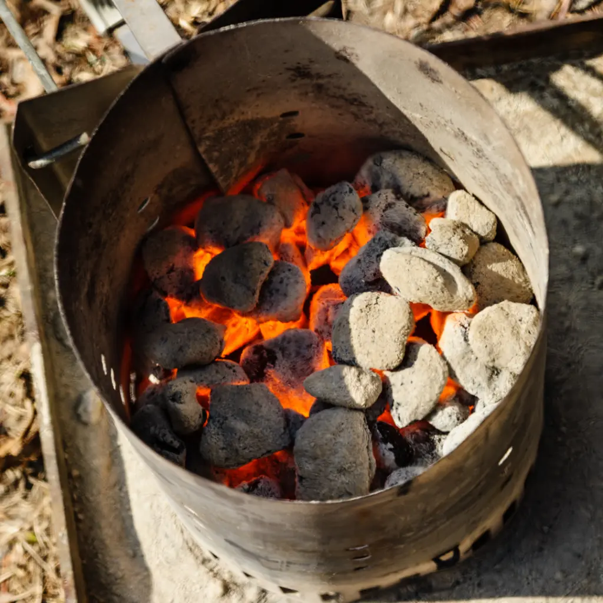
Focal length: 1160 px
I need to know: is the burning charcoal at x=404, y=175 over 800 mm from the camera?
No.
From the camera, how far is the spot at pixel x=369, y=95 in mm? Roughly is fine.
552
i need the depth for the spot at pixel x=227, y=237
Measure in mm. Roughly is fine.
579
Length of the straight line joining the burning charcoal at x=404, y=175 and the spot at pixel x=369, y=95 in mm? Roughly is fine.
46
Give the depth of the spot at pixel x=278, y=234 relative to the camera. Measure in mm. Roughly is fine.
581
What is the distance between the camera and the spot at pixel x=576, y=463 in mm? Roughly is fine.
567
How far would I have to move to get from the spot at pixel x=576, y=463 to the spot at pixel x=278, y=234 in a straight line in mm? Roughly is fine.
185
